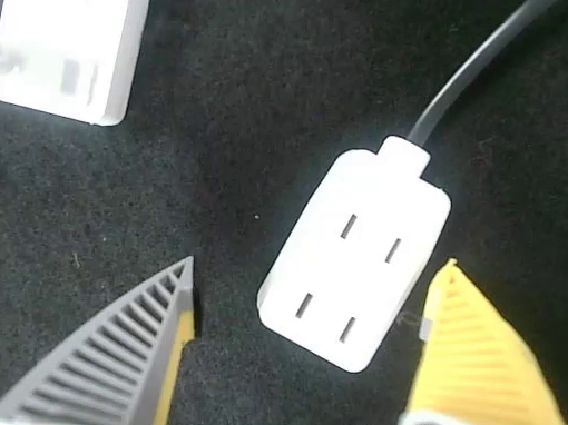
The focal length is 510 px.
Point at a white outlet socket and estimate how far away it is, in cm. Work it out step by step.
Position in the image: (353, 263)
Opposite edges: (303, 346), (416, 147)
Size in the image = sqrt((416 - 303)**2 + (346 - 147)**2) = 229 px
Real size ~ 5.5 cm
Depth = focal length * real size / size in the image = 510 * 5.5 / 229 = 12.2 cm
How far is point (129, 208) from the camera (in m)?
0.143
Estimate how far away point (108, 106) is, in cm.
12.6
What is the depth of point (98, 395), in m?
0.086
